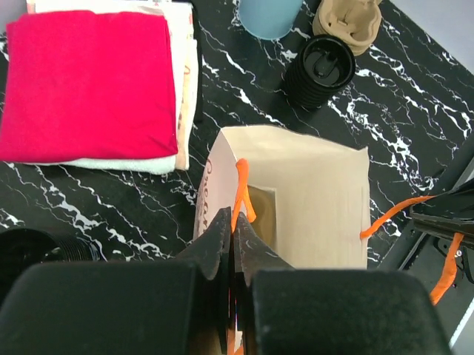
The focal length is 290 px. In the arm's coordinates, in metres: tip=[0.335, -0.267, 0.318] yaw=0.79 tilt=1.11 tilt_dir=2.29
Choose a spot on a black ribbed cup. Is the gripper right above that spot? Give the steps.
Black ribbed cup: at (321, 69)
Spot straight below the gripper: (205, 239)
Error right in the image ≈ 0.165 m
Error up in the image ≈ 0.259 m
Image right, in the arm's axes = (cos(yaw), sin(yaw)) = (cos(0.79), sin(0.79)) = (0.704, 0.710)
Image up, in the arm's axes = (-sin(yaw), cos(yaw)) = (-0.710, 0.704)
Move = error right * image right + error up * image up = 0.165 * (0.704, 0.710) + 0.259 * (-0.710, 0.704) = (-0.068, 0.299) m
Target = tip + move = (0.335, -0.267) + (-0.068, 0.299) = (0.267, 0.032) m
Length of the move = sqrt((-0.068)^2 + 0.299^2) = 0.307 m
Lined up (within 0.02 m)? 0.307 >= 0.02, so no
